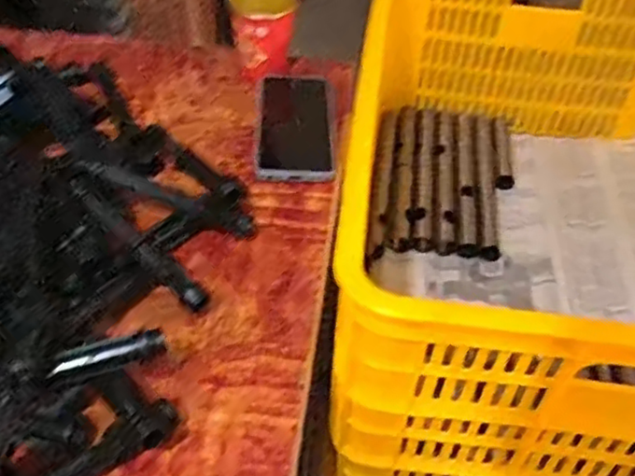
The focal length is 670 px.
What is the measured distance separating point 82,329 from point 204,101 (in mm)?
311

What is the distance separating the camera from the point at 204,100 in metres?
0.714

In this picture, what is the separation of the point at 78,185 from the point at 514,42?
0.616 metres

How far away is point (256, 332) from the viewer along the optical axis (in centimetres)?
50.6

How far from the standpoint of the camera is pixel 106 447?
1.411 feet

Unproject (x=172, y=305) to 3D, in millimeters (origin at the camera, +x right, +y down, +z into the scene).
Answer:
(-111, 52, 511)

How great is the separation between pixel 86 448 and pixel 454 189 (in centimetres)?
56.2

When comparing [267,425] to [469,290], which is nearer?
[267,425]

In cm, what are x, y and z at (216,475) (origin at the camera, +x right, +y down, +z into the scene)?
(-6.5, 15.1, 42.5)

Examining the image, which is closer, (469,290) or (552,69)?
(469,290)

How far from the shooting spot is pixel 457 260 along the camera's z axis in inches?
30.48

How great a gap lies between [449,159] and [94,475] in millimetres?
629

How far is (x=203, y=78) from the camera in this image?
0.736 meters

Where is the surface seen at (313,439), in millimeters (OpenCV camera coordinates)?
(-4, 186, 616)

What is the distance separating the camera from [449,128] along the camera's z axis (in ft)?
3.126

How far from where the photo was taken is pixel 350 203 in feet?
1.540

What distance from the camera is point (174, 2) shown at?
1.727 metres

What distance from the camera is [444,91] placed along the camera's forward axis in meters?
0.954

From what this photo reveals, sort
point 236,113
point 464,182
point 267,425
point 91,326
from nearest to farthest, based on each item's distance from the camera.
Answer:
point 267,425 → point 91,326 → point 236,113 → point 464,182

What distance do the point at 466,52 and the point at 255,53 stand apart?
32.6 cm

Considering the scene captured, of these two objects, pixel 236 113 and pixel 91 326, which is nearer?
pixel 91 326

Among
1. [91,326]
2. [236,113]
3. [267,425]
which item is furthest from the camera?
[236,113]

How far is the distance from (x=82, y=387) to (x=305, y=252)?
0.213 m
